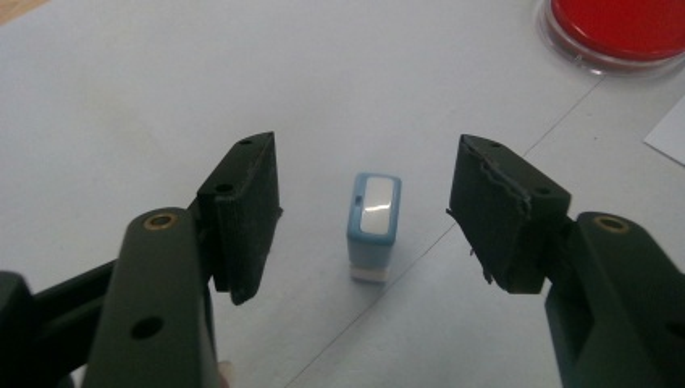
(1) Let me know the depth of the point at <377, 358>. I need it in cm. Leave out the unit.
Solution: 13.9
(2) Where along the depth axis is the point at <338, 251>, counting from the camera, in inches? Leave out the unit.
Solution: 6.2
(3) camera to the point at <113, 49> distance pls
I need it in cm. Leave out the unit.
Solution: 21.9
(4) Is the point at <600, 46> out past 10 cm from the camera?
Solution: yes
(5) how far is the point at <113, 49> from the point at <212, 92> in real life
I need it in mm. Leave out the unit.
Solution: 80
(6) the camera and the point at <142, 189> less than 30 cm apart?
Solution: yes
